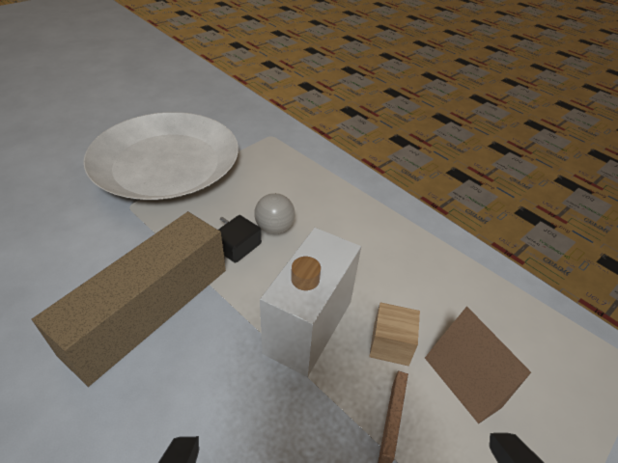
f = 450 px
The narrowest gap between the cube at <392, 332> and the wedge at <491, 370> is 12 mm.
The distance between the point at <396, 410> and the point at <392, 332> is 60 mm.
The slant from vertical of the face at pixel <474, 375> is 24 deg.
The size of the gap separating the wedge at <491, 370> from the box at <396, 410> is 34 mm.
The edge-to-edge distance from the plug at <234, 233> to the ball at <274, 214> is 4 mm.
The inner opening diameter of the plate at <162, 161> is 175 mm.
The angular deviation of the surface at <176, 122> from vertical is 55 deg.
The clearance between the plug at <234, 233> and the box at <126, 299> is 11 mm.
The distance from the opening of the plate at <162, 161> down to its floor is 18 mm.
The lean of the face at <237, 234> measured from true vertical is 90 deg.
